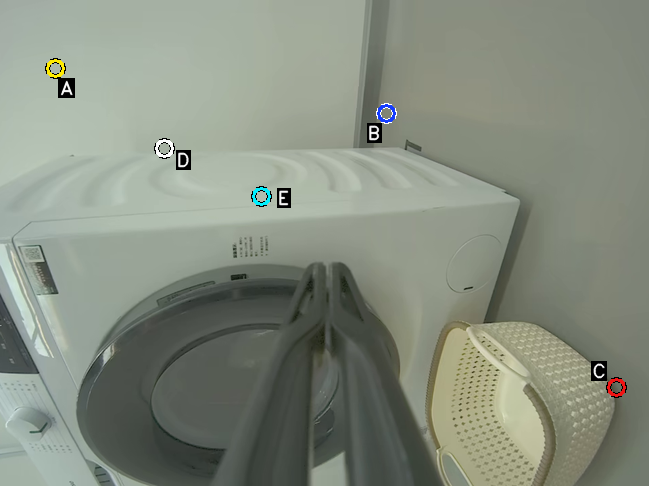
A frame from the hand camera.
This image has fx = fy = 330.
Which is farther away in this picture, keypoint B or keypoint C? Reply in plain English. Of keypoint B and keypoint C, the one sitting further away is keypoint B.
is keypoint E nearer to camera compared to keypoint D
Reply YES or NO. YES.
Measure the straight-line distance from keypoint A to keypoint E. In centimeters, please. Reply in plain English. The straight-line distance between keypoint A and keypoint E is 65.0cm.
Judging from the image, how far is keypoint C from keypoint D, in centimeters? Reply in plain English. Between keypoint C and keypoint D, the distance is 99.6cm.
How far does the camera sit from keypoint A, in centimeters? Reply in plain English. Keypoint A is at a depth of 71.8cm.
